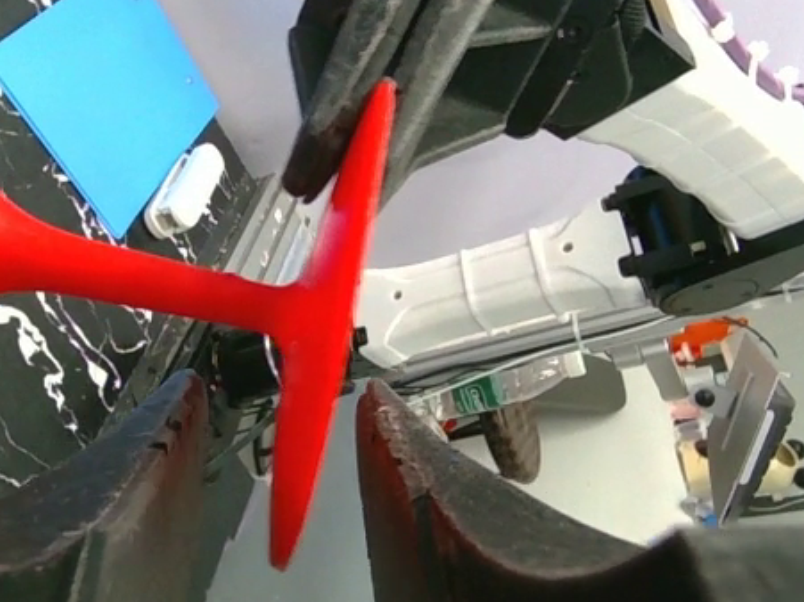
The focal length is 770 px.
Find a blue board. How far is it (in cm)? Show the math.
Location: (95, 70)
Endpoints: (53, 5), (169, 168)
Size in the image = sqrt((169 - 53)**2 + (168 - 5)**2) = 200 px
True size ~ 15.5 cm
Depth = focal length * true size / size in the image = 770 * 15.5 / 200 = 59.7 cm
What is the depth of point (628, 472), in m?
2.854
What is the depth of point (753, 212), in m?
0.407
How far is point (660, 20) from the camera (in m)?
0.283
